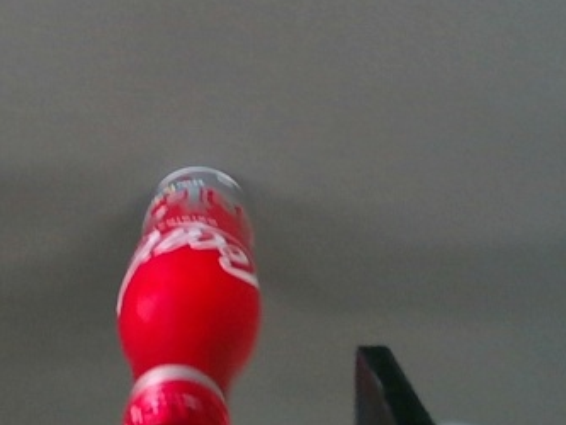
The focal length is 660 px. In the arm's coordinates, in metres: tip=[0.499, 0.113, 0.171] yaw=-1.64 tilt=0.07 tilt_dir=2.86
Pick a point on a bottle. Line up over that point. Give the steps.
Bottle: at (191, 294)
Spot straight below the gripper: (166, 282)
Gap right in the picture: about 0.007 m
Gap up in the picture: about -0.002 m
Picture right, in the arm's axes = (cos(yaw), sin(yaw)) = (cos(-1.64), sin(-1.64)) = (-0.069, -0.998)
Picture up, in the arm's axes = (-sin(yaw), cos(yaw)) = (0.998, -0.069)
Move = gap right * picture right + gap up * picture up = 0.007 * (-0.069, -0.998) + (-0.002) * (0.998, -0.069) = (-0.002, -0.007) m
Goal = tip + move = (0.499, 0.113) + (-0.002, -0.007) = (0.497, 0.106) m
Length of the move = sqrt((-0.002)^2 + (-0.007)^2) = 0.007 m
Lined up already (within 0.02 m)? 0.007 < 0.02, so yes
